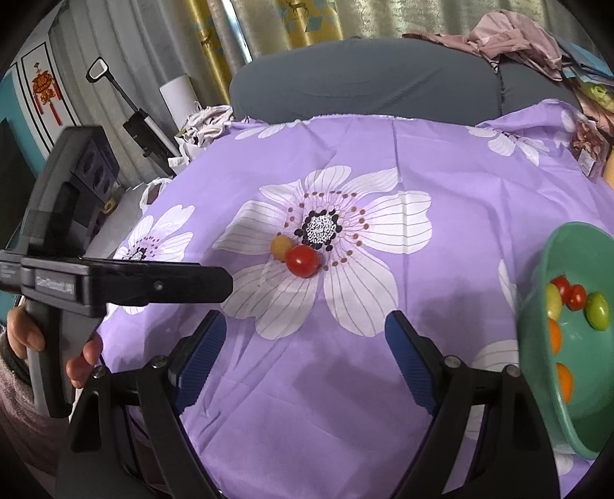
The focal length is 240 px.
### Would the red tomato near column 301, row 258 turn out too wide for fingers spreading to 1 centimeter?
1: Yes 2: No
1

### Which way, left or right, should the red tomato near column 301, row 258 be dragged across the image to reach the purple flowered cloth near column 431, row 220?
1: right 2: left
1

